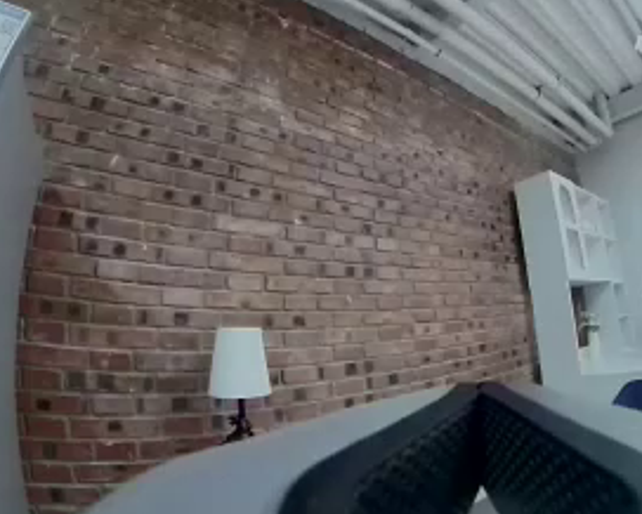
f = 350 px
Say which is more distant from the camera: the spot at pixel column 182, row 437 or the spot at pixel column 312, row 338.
the spot at pixel column 312, row 338
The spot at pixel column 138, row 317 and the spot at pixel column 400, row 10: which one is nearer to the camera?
the spot at pixel column 138, row 317
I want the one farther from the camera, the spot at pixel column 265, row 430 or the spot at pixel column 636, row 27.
the spot at pixel column 636, row 27
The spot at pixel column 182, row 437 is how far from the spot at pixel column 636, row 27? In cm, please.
317.4 cm
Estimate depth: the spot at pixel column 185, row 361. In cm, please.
108.6 cm
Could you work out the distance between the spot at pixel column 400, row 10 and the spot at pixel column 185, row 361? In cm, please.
165.1 cm
